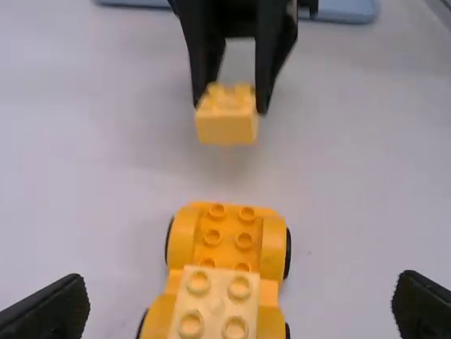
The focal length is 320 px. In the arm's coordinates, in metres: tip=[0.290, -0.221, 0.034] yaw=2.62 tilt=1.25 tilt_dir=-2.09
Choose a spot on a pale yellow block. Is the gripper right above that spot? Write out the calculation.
Pale yellow block: at (215, 314)
Where the gripper would land: (243, 328)
Gap right in the image: about -0.011 m
Gap up in the image: about 0.005 m
Image right, in the arm's axes = (cos(yaw), sin(yaw)) = (cos(2.62), sin(2.62)) = (-0.867, 0.498)
Image up, in the arm's axes = (-sin(yaw), cos(yaw)) = (-0.498, -0.867)
Move = gap right * image right + gap up * image up = -0.011 * (-0.867, 0.498) + 0.005 * (-0.498, -0.867) = (0.007, -0.010) m
New position = tip + move = (0.290, -0.221) + (0.007, -0.010) = (0.297, -0.231) m
Length of the move = sqrt(0.007^2 + (-0.010)^2) = 0.012 m
Lined up (within 0.02 m)? 0.012 < 0.02, so yes
